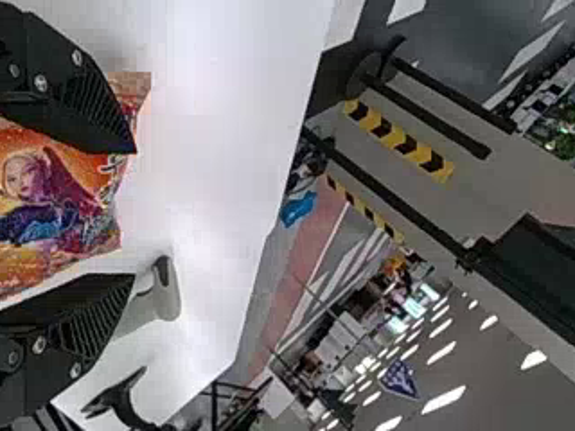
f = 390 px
The surface at (561, 196): more than 2m from the lens or not?
Yes

Can you tell how far the surface at (189, 388) is from the camera? Reply in plain English.
Looks like 1.59m.

Which of these two is further from the camera: the surface at (214, 343), the surface at (441, 63)? Reply in plain English.
The surface at (441, 63) is the more distant one.

